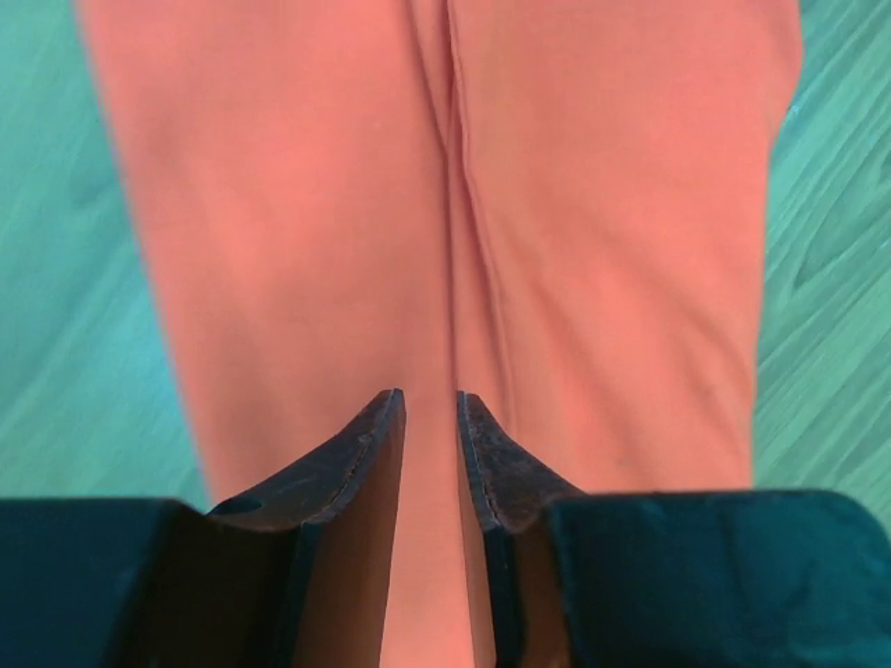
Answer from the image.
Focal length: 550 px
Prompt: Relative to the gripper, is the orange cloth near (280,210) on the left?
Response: yes

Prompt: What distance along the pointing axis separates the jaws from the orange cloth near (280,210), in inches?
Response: 2.3

